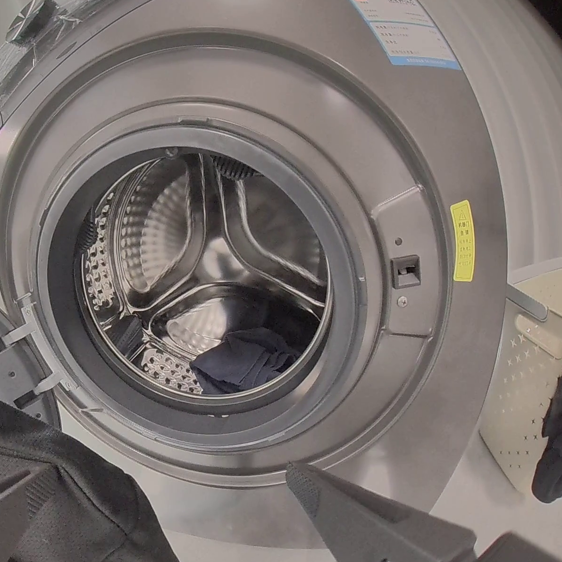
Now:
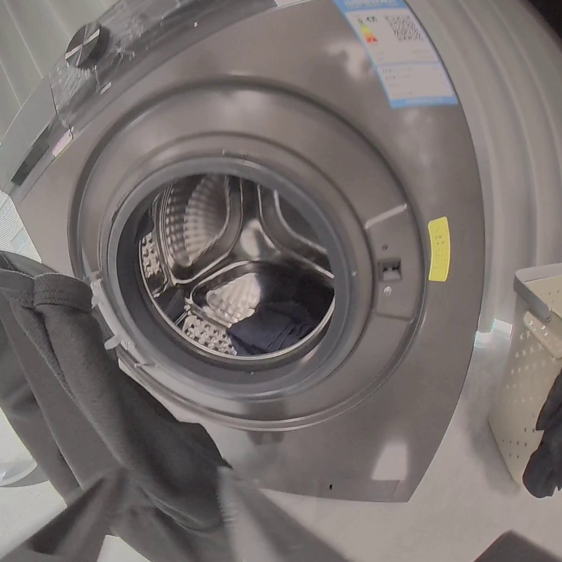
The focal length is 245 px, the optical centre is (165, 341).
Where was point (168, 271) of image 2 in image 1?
[123, 298]
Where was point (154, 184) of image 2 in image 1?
[91, 170]
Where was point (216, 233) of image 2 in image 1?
[177, 254]
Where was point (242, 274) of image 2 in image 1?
[206, 299]
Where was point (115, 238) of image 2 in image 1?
[45, 246]
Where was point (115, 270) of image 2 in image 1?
[47, 290]
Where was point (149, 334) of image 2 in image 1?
[93, 371]
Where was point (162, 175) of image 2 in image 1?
[101, 158]
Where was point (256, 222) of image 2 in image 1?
[220, 239]
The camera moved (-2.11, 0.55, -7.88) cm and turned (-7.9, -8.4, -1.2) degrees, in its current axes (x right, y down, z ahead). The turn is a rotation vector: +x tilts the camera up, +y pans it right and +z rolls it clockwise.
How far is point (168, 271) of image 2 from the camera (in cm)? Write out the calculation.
In image 1: (123, 298)
Lens distortion: small
With the camera's turn undone = (123, 298) rotated by (7.9, 8.4, 1.2) degrees = (160, 262)
Shift in y = 262 - 271 = -9 px, too small to triangulate
Depth ≈ 64.5 cm
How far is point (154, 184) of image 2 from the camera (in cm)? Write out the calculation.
In image 1: (91, 170)
Lens distortion: too large to triangulate
Depth ≈ 23.6 cm
